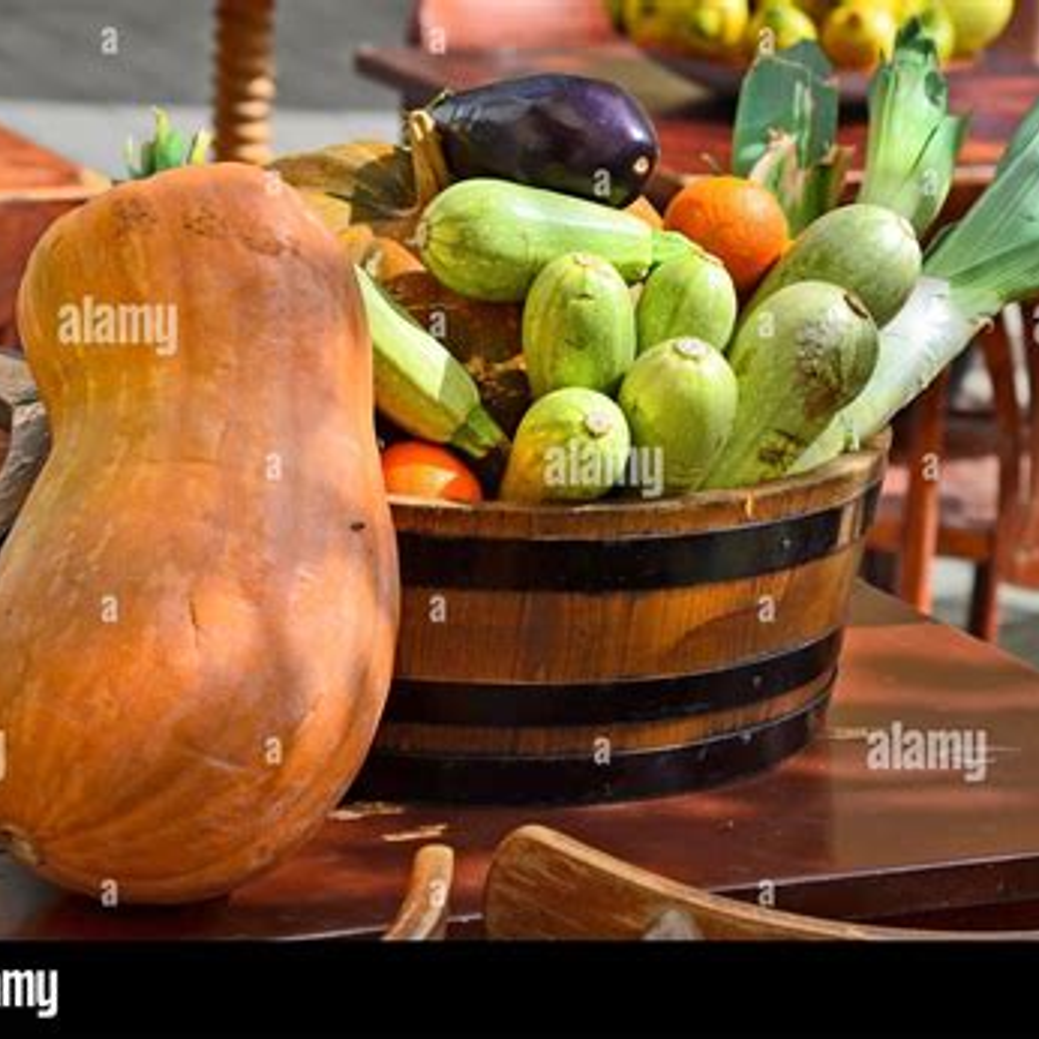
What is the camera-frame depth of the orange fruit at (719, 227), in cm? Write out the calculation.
Edges: (686, 181), (776, 262)
Real span across the view ≈ 6.6 cm
Span in pixels = √((776 − 686)² + (262 − 181)²) = 121 px
Focal length ≈ 3960 px
Distance = focal length × real span ÷ span in pixels = 3960 × 6.6 ÷ 121 = 216.0 cm
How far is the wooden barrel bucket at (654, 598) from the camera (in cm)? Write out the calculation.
Edges: (358, 794), (883, 442)
Real span across the view ≈ 32.2 cm
Span in pixels = √((883 − 358)² + (794 − 442)²) = 632 px
Distance = focal length × real span ÷ span in pixels = 3960 × 32.2 ÷ 632 = 201.8 cm
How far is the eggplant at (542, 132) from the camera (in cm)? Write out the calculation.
Edges: (427, 112), (658, 149)
Real span across the view ≈ 12.6 cm
Span in pixels = √((658 − 427)² + (149 − 112)²) = 234 px
Distance = focal length × real span ÷ span in pixels = 3960 × 12.6 ÷ 234 = 213.2 cm
